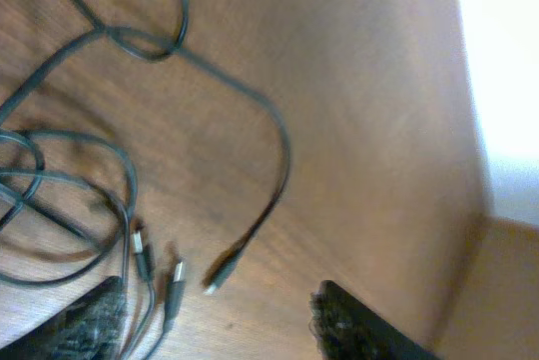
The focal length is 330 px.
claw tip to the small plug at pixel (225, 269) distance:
16 cm
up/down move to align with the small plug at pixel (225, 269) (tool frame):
down 10 cm
